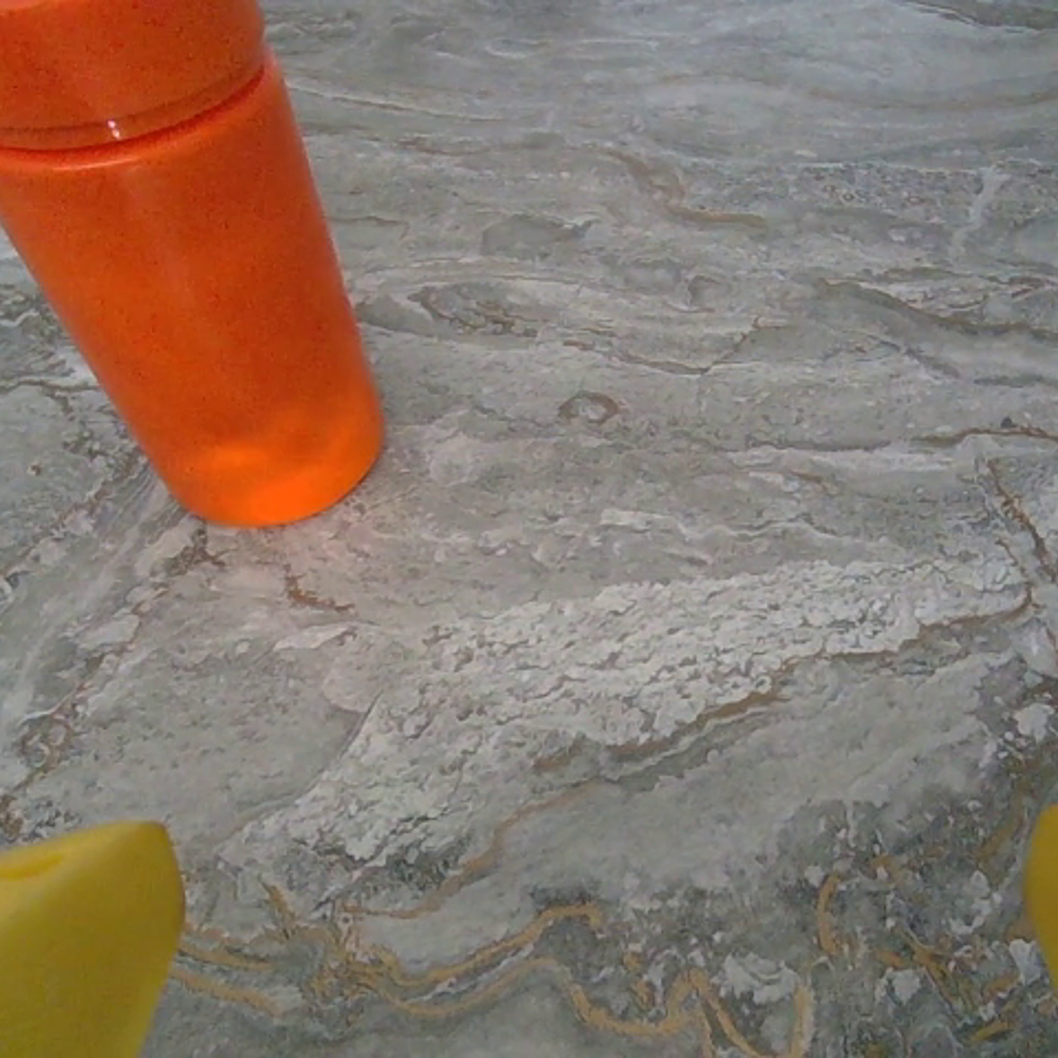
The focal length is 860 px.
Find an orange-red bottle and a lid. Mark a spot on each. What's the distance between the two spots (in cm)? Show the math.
Orange-red bottle: pixel (122, 131), depth ≈ 12.5 cm
Lid: pixel (25, 71), depth ≈ 11.5 cm
Gap in the image plane ≈ 0.9 cm
Depth gap = 12.5 - 11.5 = 1.0 cm
Straight-line distance = sqrt(gap in the image plane^2 + depth gap^2) = sqrt(0.9^2 + 1.0^2) = 1.3 cm
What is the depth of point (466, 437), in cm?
21.2
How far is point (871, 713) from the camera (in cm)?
16.5
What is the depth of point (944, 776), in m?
0.16
